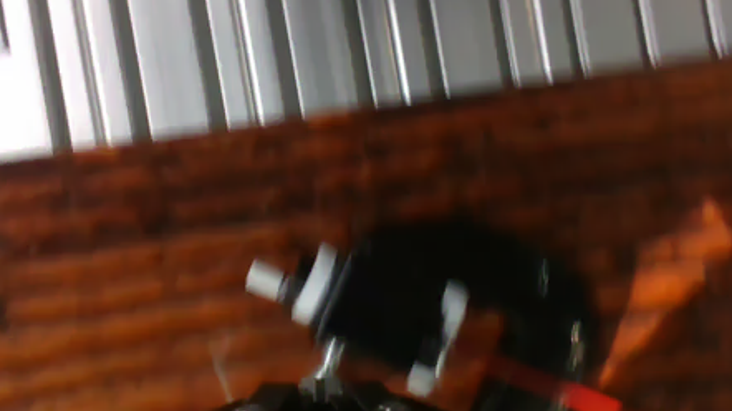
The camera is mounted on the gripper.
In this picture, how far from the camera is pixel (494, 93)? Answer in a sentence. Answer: I'd estimate 406 millimeters.
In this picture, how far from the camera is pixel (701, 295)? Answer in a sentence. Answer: I'd estimate 420 millimeters.
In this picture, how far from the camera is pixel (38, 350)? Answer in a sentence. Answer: I'd estimate 375 millimeters.
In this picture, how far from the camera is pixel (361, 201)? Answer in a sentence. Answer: I'd estimate 396 millimeters.
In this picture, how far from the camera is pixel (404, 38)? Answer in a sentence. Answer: I'd estimate 400 millimeters.
